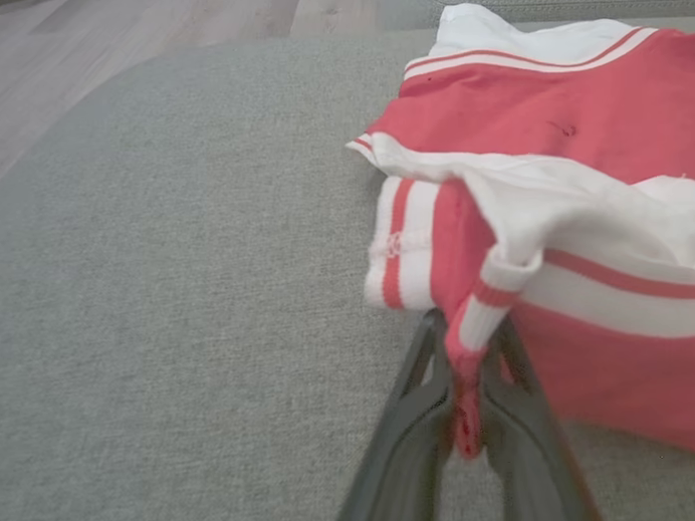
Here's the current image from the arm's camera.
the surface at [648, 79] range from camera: 24.1 cm
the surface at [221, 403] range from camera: 16.6 cm
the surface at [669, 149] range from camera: 20.1 cm
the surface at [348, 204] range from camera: 22.0 cm
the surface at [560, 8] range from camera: 48.3 cm
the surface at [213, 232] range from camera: 22.4 cm
